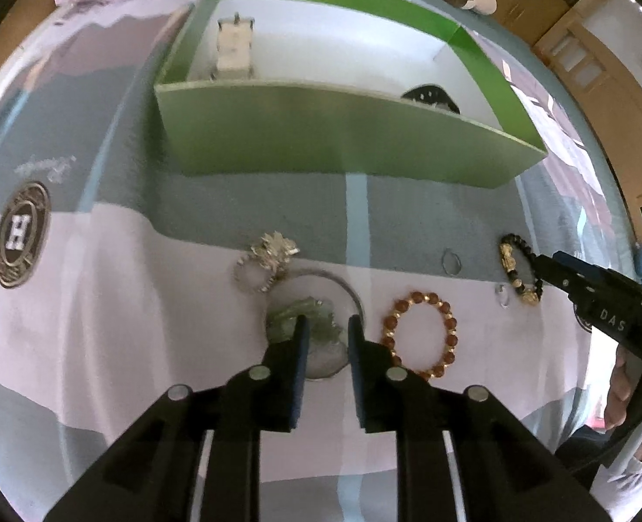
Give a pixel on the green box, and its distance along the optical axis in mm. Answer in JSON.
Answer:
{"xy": [350, 144], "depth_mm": 139}

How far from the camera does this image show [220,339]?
12.8 cm

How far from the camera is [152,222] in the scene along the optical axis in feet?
0.40

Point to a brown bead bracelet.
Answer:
(419, 295)

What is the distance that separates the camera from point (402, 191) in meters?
0.18

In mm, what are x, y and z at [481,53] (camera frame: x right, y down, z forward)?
(173, -224, 184)

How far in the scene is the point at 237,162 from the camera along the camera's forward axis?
14.1cm

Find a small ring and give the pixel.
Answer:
(444,259)

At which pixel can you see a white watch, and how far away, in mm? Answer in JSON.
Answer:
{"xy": [235, 44], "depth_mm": 112}

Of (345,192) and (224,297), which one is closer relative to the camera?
(224,297)

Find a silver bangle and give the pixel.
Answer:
(353, 292)

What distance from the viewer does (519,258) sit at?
205mm

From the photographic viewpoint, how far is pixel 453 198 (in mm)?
196

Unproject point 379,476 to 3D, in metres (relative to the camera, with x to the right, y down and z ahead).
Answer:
(0.036, 0.138, 0.126)

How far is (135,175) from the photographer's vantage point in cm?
11.5

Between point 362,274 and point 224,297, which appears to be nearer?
point 224,297

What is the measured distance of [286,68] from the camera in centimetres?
18.5

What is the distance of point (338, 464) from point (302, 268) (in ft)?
0.39

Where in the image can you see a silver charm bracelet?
(266,262)

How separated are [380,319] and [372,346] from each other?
6.0 centimetres

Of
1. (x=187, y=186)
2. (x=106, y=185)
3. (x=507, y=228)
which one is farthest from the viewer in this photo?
(x=507, y=228)

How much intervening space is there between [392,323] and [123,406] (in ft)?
0.53

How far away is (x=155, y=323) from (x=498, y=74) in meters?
0.34
